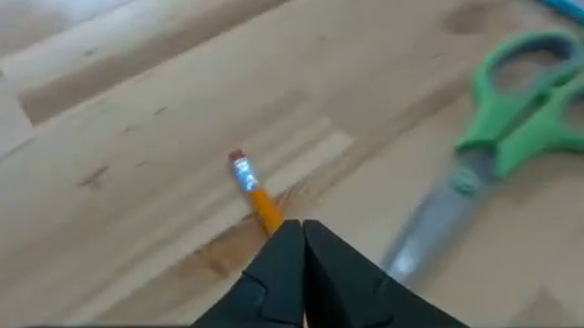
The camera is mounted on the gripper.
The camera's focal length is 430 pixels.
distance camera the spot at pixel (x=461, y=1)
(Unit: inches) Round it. 10in
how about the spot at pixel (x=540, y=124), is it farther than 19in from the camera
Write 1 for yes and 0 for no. 0
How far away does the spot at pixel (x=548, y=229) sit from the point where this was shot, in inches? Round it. 8in
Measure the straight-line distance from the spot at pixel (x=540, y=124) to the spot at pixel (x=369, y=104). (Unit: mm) 80mm
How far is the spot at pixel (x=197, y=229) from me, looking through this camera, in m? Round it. 0.17m
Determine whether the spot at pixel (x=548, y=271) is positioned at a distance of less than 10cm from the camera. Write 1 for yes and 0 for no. 0
